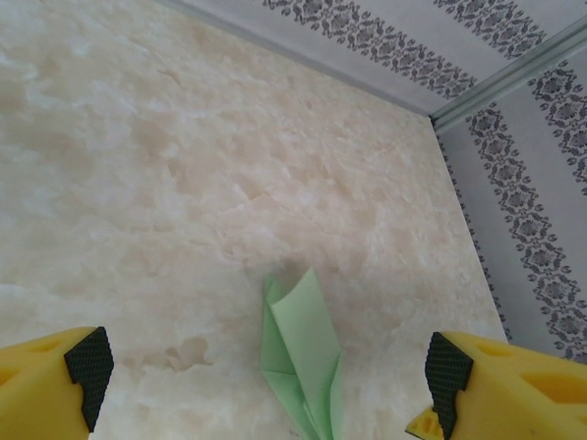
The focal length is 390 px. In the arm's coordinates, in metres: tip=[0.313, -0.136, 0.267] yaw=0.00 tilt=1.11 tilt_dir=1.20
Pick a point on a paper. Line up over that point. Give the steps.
Paper: pixel (302, 352)
Where the gripper would land: (58, 402)
Gap right in the image ≈ 0.216 m
Gap up in the image ≈ 0.056 m
Image right, in the arm's axes = (cos(yaw), sin(yaw)) = (cos(0.00), sin(0.00)) = (1.000, 0.000)
Image up, in the arm's axes = (-sin(yaw), cos(yaw)) = (0.000, 1.000)
Move = gap right × image right + gap up × image up = 0.216 × (1.000, 0.000) + 0.056 × (0.000, 1.000) = (0.216, 0.056) m
Goal = tip + move = (0.313, -0.136) + (0.216, 0.056) = (0.529, -0.080) m
Length of the move = √(0.216² + 0.056²) = 0.223 m
Lined up to begin with (within 0.02 m)? 0.223 ≥ 0.02, so no
